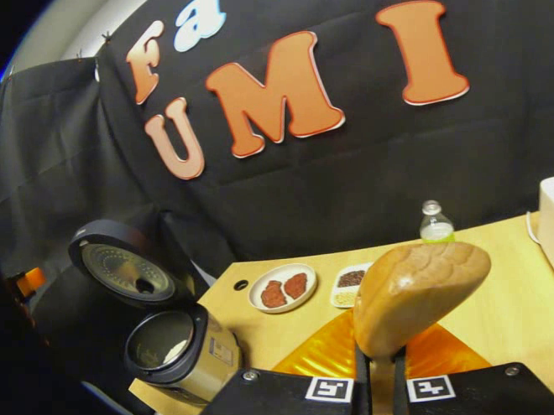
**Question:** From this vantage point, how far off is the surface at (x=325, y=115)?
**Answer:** Close to 636 mm.

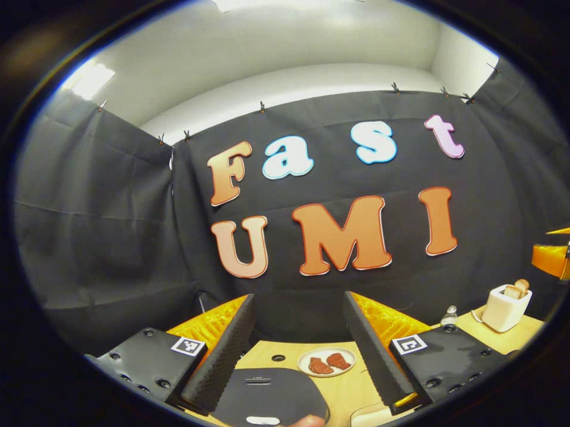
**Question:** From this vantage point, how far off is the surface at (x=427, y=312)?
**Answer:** Close to 532 mm.

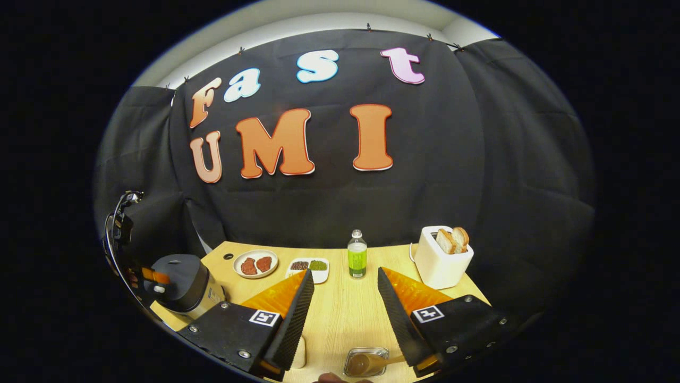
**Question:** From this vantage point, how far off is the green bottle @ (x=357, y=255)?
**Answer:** Close to 500 mm.

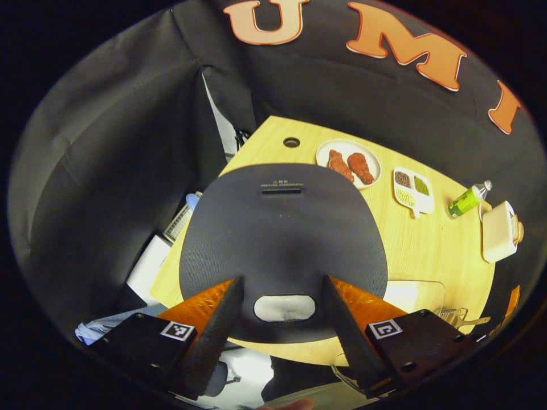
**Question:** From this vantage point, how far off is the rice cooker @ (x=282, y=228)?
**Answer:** Close to 184 mm.

